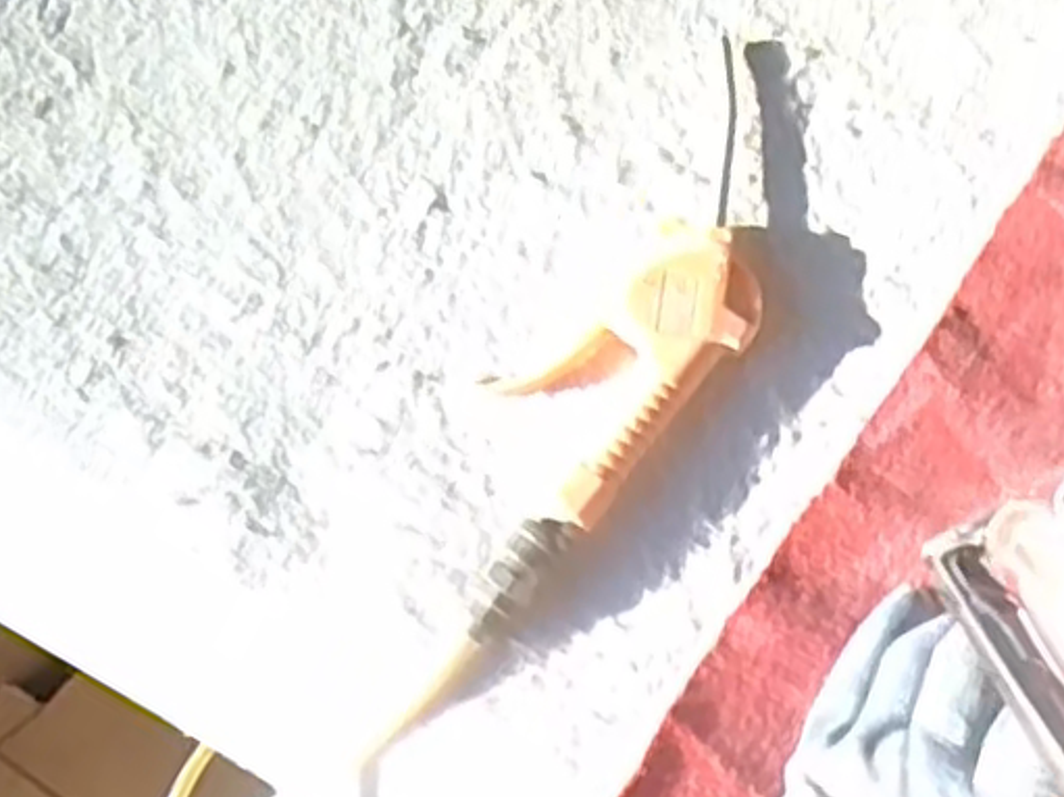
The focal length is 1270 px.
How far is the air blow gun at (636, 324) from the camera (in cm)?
51.0
